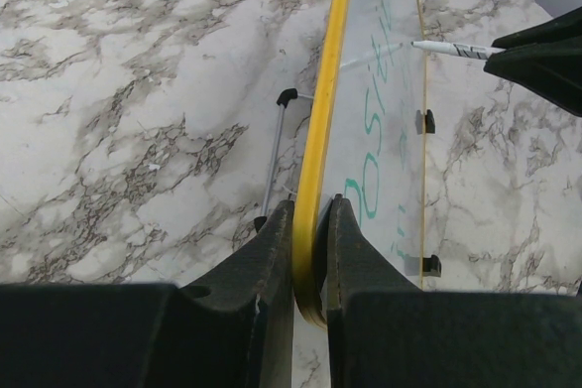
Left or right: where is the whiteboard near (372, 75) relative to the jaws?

right

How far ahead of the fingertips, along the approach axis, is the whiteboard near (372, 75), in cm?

approximately 8.6 centimetres

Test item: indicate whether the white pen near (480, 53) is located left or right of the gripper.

right

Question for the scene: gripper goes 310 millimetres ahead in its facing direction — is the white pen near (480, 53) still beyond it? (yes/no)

no

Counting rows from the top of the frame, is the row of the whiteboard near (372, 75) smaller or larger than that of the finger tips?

smaller

